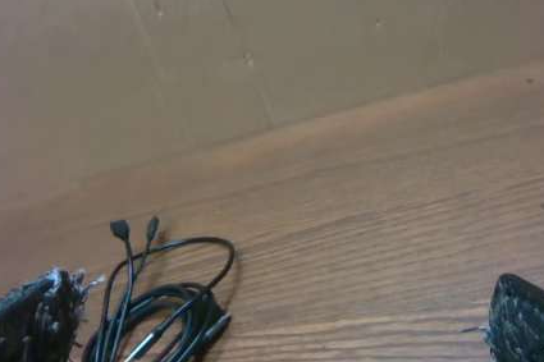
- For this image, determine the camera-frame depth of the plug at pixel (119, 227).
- 445 mm
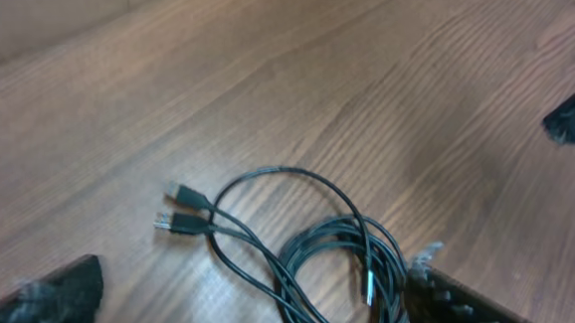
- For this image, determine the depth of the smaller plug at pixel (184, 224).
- 259 mm
